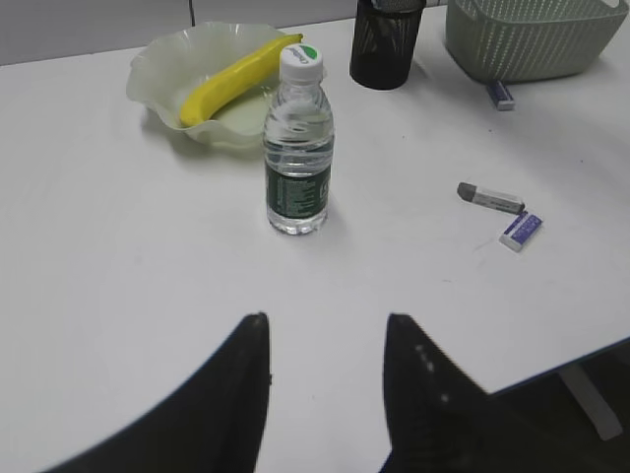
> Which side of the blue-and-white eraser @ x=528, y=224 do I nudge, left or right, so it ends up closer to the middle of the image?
right
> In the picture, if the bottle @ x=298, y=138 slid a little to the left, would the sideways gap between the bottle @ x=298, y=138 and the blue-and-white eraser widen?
yes
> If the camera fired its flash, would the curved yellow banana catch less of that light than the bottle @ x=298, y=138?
yes
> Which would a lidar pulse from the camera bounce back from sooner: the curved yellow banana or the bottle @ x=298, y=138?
the bottle
